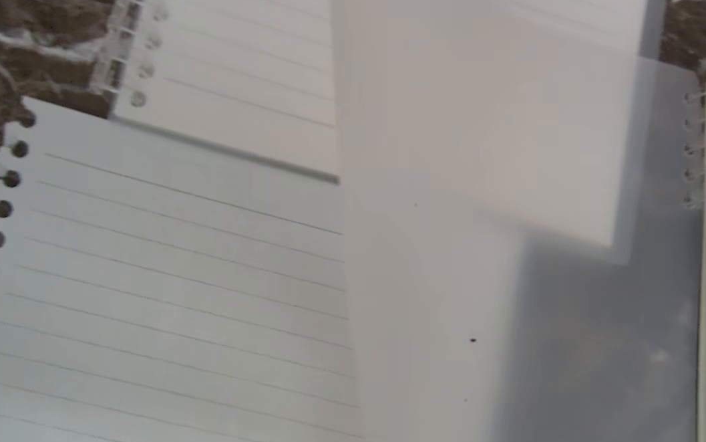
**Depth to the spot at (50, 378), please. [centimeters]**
Looks like 14.6 centimeters.

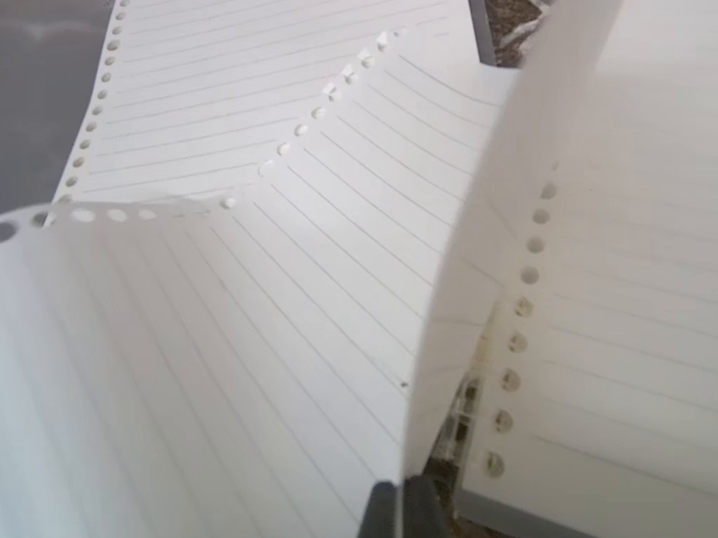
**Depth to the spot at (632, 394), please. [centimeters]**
Looks like 12.1 centimeters.

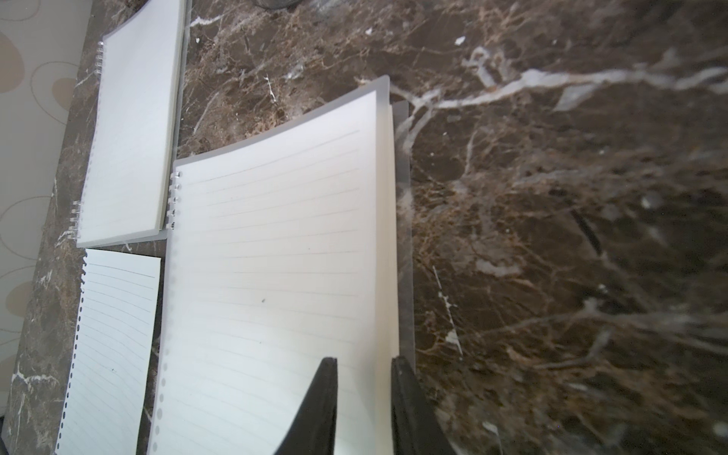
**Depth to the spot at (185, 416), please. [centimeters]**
Looks like 17.1 centimeters.

